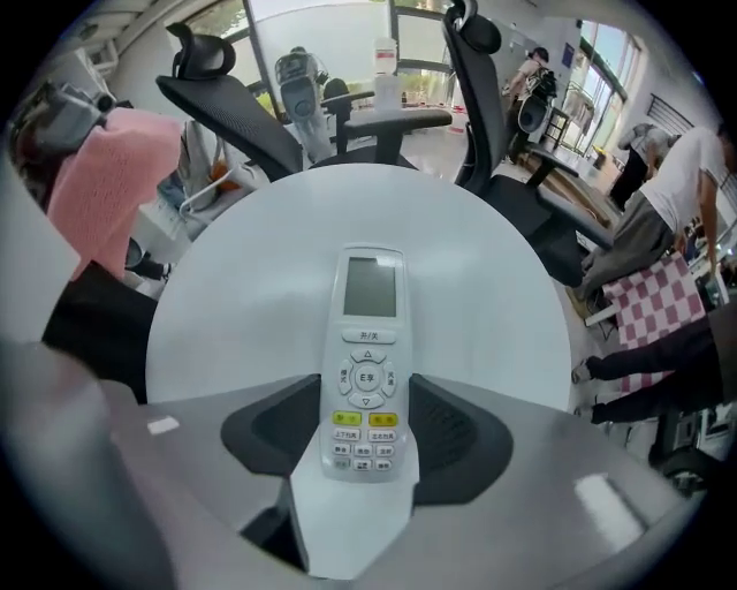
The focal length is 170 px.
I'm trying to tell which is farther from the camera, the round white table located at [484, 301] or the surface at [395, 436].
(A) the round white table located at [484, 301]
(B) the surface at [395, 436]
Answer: A
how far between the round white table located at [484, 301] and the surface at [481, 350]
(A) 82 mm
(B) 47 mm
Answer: B
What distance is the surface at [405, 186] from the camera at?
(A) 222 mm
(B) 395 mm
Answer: A
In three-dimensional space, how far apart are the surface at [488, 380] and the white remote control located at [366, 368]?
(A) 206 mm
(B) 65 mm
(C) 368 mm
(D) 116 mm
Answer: D
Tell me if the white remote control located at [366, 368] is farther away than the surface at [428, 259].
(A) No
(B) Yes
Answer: A
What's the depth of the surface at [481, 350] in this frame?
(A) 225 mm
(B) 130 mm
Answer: B
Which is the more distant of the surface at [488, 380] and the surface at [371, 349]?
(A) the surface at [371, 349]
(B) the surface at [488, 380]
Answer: B
